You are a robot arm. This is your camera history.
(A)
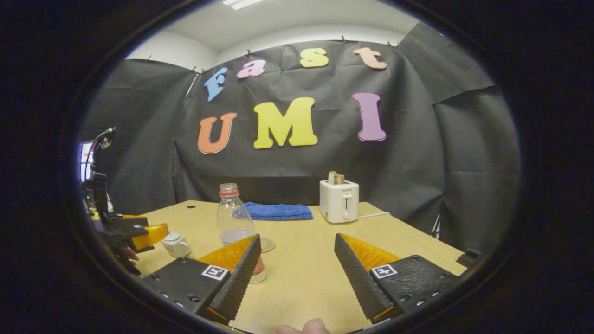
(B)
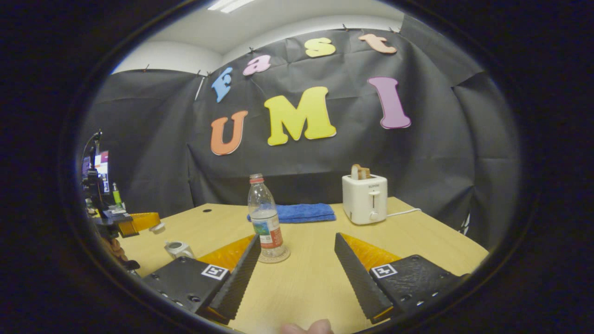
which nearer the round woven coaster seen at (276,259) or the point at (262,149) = round woven coaster seen at (276,259)
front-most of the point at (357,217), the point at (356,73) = point at (357,217)
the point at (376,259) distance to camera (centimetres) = 8.1
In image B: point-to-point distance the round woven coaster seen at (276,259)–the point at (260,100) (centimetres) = 88.9
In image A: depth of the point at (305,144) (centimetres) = 76.0
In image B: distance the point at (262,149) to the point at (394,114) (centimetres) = 70.0
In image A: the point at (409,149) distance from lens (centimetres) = 64.8
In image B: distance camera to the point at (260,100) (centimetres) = 78.6
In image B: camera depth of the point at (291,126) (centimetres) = 71.5
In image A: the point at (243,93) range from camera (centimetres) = 84.1
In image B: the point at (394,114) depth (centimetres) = 55.5
